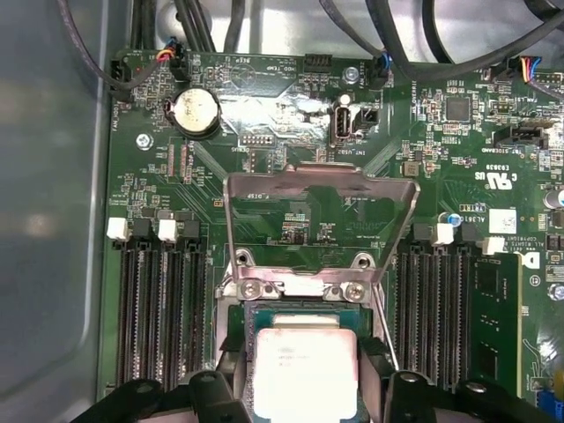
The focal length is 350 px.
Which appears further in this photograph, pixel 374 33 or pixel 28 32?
pixel 374 33

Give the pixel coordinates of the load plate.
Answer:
(322, 181)

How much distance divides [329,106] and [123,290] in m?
0.13

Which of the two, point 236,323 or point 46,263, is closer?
point 46,263

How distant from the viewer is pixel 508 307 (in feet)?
0.44

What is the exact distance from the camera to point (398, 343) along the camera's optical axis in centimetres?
15.9

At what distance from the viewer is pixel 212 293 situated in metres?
0.16

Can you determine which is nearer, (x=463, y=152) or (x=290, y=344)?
(x=290, y=344)

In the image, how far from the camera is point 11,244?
105 mm

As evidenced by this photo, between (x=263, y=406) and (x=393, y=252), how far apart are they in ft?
0.29

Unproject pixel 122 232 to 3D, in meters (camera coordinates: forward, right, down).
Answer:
(0.141, -0.065, 0.007)

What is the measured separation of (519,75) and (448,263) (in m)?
0.09

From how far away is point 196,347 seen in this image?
0.513ft

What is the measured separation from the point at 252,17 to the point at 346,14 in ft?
0.16

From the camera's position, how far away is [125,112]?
16.1 centimetres

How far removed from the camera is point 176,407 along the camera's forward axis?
90 millimetres

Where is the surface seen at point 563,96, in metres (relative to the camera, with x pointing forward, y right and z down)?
(0.167, 0.136, -0.058)

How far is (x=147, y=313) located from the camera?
0.511ft
